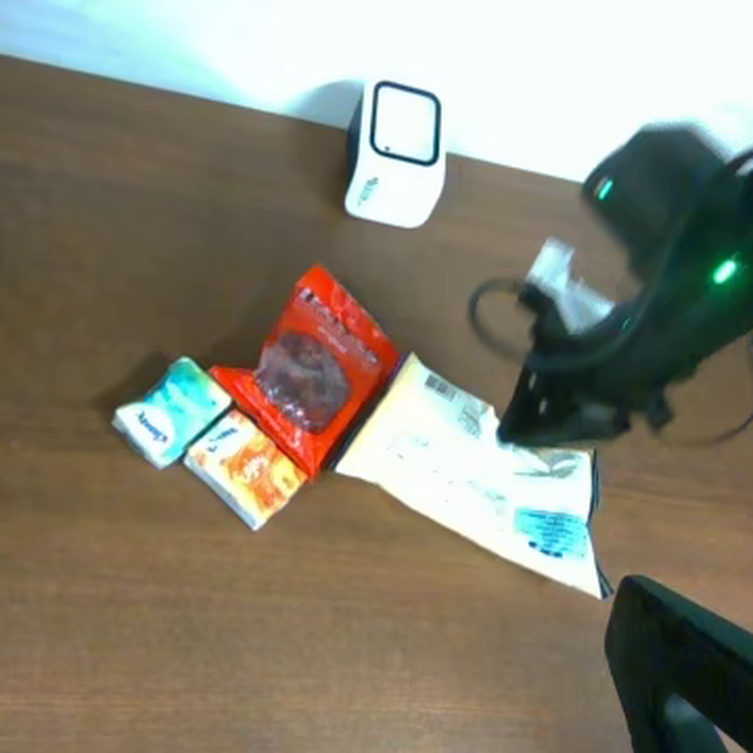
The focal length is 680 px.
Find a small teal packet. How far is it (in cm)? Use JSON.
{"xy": [187, 400], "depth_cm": 49.5}
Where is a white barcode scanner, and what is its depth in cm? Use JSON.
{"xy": [396, 145], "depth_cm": 65.4}
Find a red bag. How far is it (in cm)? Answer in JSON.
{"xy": [327, 356], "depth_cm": 54.4}
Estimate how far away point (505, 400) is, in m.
0.617
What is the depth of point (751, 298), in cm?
35.9
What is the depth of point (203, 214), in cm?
63.5
